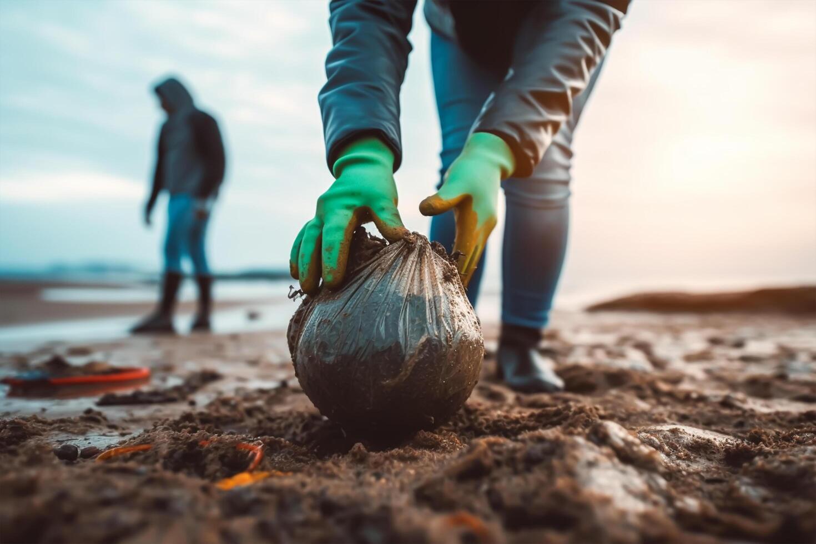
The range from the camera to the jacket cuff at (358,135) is 106.9 cm.
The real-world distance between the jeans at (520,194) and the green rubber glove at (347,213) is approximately 52.7 cm.
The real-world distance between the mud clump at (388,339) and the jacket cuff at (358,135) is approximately 36.2 cm.
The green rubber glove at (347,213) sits 98.1 cm from the camera.
